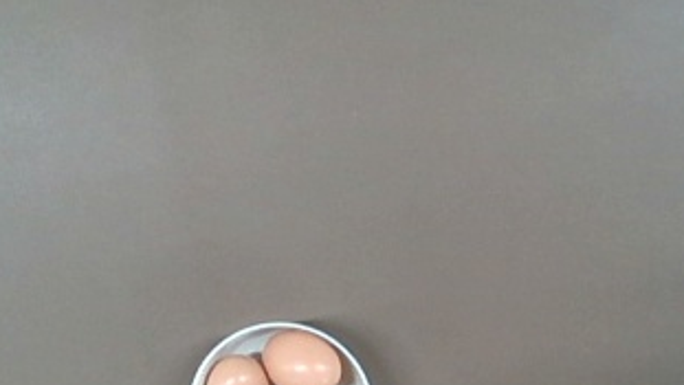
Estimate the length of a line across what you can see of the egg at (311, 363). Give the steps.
Real size ≈ 5.0 cm
Edges: (262, 363), (339, 363)
Size in the image = 339 − 262 = 77 px
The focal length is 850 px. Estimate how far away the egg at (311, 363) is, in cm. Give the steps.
Depth = focal length × real size ÷ size in the image = 850 × 5.0 ÷ 77 = 55.2 cm
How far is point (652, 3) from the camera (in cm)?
55.2
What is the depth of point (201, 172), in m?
0.57
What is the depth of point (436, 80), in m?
0.56
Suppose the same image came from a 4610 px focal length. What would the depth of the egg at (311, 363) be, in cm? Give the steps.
Depth = focal length × real size ÷ size in the image = 4610 × 5.0 ÷ 77 = 299.4 cm
